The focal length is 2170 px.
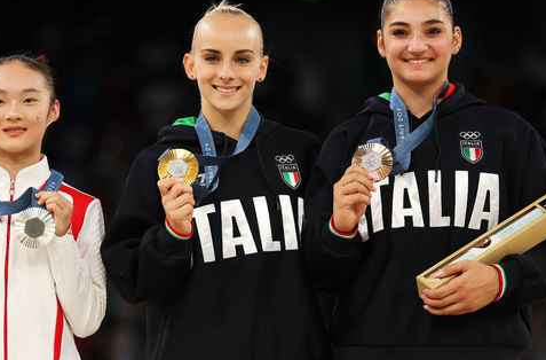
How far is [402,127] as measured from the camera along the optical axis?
678cm

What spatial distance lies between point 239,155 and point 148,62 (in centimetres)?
1288

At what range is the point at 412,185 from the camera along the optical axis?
6612 millimetres

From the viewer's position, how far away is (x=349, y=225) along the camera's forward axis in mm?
6354

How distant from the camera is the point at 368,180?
20.6 feet

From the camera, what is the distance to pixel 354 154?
6.69m

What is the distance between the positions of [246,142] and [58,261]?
0.80 m

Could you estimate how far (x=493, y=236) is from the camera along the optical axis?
642cm

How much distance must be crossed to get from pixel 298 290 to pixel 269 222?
0.75ft

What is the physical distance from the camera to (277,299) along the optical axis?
658 centimetres

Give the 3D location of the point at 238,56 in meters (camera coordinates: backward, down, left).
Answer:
(-6.86, -0.39, 0.11)

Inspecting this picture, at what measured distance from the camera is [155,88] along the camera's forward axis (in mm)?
18994

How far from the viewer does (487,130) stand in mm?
6784

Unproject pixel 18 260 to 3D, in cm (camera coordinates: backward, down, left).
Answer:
(-652, 24, 76)

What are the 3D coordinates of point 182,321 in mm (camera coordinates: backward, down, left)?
(-6588, 429, 274)

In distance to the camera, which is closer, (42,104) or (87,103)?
(42,104)

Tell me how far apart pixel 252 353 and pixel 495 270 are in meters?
0.77

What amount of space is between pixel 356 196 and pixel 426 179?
0.43 m

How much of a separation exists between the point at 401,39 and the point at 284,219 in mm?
684
